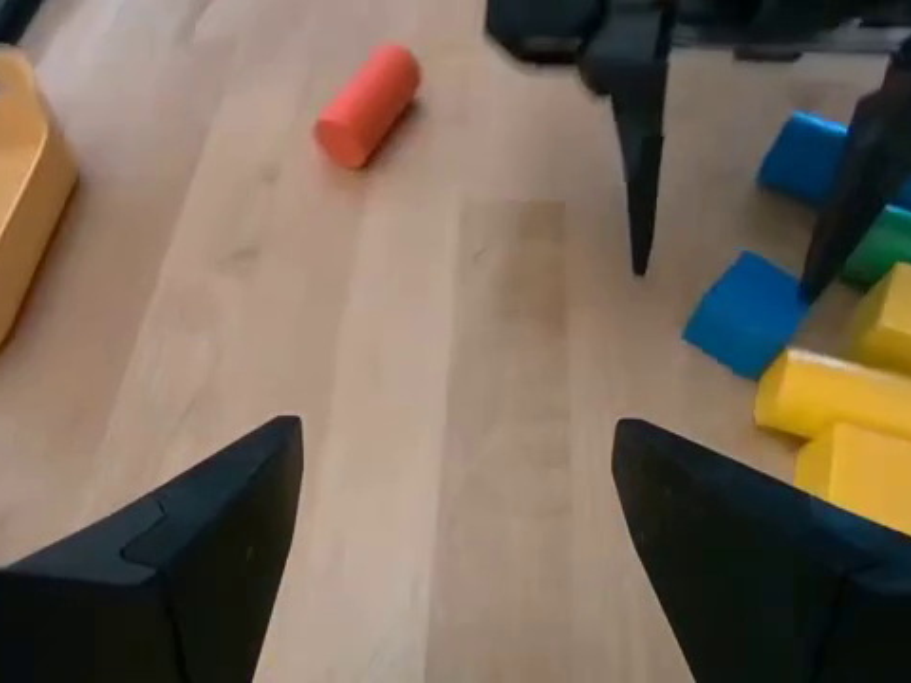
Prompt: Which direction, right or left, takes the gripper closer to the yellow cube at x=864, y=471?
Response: right

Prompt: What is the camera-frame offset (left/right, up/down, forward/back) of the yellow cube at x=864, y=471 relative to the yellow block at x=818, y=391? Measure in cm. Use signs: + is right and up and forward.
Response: (+0.2, -2.3, -1.8)

